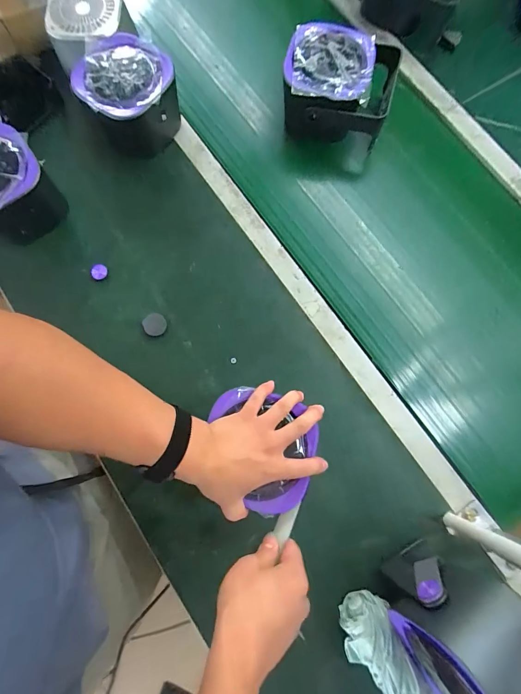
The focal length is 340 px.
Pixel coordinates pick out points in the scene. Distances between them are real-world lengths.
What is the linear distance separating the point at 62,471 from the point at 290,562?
0.38 metres

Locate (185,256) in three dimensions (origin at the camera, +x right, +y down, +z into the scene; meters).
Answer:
(-0.129, -0.156, 0.583)

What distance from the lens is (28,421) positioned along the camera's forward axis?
25.0 cm

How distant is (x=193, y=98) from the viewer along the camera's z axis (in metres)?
0.67

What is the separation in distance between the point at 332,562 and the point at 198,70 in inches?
35.06

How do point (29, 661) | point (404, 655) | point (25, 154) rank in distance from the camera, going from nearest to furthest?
point (29, 661) → point (404, 655) → point (25, 154)

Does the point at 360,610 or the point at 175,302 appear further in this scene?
the point at 175,302

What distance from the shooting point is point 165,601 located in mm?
801

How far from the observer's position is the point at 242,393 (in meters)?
0.44

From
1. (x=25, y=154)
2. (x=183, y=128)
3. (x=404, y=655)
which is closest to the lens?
(x=404, y=655)

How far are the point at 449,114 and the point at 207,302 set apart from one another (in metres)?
0.59

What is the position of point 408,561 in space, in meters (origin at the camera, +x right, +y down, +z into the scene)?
(0.211, 0.306, 0.485)

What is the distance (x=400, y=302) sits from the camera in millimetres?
593

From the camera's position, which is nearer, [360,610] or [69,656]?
[69,656]

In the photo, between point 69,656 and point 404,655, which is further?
point 404,655

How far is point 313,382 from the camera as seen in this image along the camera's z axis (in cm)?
54.3

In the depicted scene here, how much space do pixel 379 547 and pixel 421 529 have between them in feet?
0.22

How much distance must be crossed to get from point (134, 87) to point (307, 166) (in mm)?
320

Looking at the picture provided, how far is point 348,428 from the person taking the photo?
53.3 cm

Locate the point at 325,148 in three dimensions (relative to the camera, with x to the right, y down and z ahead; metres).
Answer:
(0.120, -0.366, 0.626)

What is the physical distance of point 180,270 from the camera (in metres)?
0.58

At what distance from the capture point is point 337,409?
537mm

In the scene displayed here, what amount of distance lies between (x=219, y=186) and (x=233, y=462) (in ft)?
1.57
